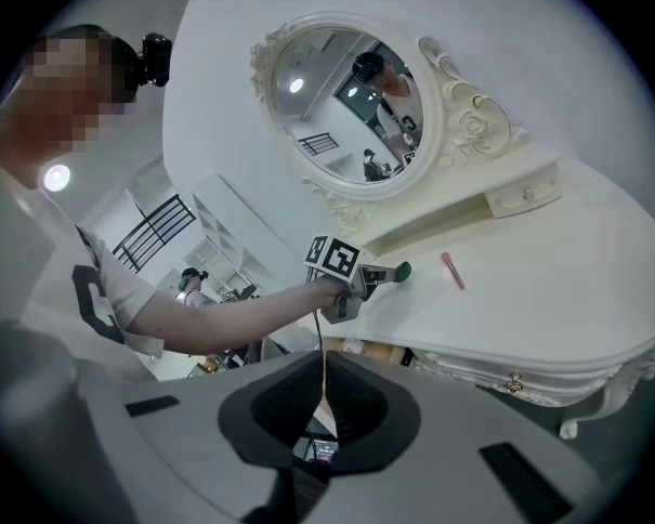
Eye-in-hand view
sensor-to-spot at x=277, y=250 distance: 123.9 cm
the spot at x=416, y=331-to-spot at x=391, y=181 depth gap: 21.7 cm
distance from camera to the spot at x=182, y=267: 238.6 cm
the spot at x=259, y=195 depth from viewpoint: 102.3 cm
